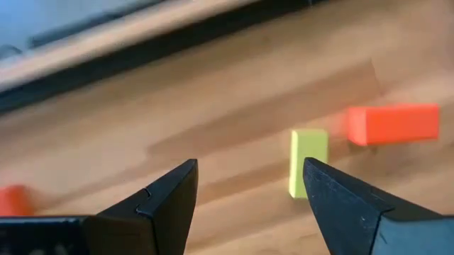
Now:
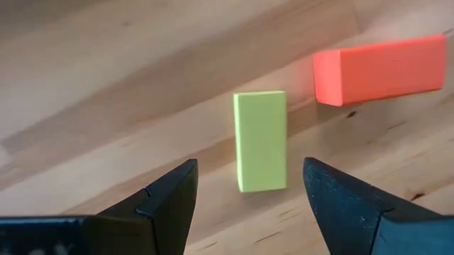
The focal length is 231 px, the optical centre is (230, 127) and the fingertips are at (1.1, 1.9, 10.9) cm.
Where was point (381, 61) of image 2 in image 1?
[393, 119]
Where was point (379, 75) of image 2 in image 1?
[392, 127]
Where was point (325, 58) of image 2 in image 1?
[355, 113]
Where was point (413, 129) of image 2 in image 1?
[422, 167]
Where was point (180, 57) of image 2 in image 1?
[259, 105]
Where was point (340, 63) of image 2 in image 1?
[366, 116]
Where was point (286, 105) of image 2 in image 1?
[328, 141]
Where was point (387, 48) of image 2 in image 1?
[397, 111]
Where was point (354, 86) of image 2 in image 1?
[375, 132]
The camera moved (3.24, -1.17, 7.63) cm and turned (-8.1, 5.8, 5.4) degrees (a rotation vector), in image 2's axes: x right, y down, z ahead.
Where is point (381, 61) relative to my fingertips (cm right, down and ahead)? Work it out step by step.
Match in image 1: (393, 119)
Lens distortion: small
Without the rotation = (393, 119) rotated by (8.1, -5.8, -5.4) degrees = (360, 74)
Disparity in x = 360 − 381 = -21 px
Pixels from centre = 360 − 230 = 130 px
Depth = (focal length × move right − pixels from centre × move ahead) ÷ disparity = (231 × 3.24 − 130 × 7.63) ÷ (-21) = (748.44 − 991.9) ÷ (-21) = -243.46 ÷ (-21) = 11.6 cm
Right of the camera = (x − centre x) × depth ÷ focal length = (381 − 230) × 11.6 ÷ 231 = 7.6 cm
Down from the camera = (y − centre y) × depth ÷ focal length = (61 − 127) × 11.6 ÷ 231 = -3.3 cm
From the fingertips = (right, down, depth) − fingertips = (7.6, -3.3, 11.6) − (1.1, 1.9, 10.9) = (6.5, -5.2, 0.7) cm
If I closed now, would that point be between the fingertips? no
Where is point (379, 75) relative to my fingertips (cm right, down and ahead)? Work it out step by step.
Match in image 1: (392, 127)
Lens distortion: small
Without the rotation = (392, 127) rotated by (8.1, -5.8, -5.4) degrees = (359, 82)
Disparity in x = 359 − 379 = -20 px
Pixels from centre = 359 − 230 = 129 px
Depth = (focal length × move right − pixels from centre × move ahead) ÷ disparity = (231 × 3.24 − 129 × 7.63) ÷ (-20) = (748.44 − 984.27) ÷ (-20) = -235.83 ÷ (-20) = 11.8 cm
Right of the camera = (x − centre x) × depth ÷ focal length = (379 − 230) × 11.8 ÷ 231 = 7.6 cm
Down from the camera = (y − centre y) × depth ÷ focal length = (75 − 127) × 11.8 ÷ 231 = -2.7 cm
From the fingertips = (right, down, depth) − fingertips = (7.6, -2.7, 11.8) − (1.1, 1.9, 10.9) = (6.5, -4.6, 0.9) cm
If I closed now, would that point be between the fingertips? no
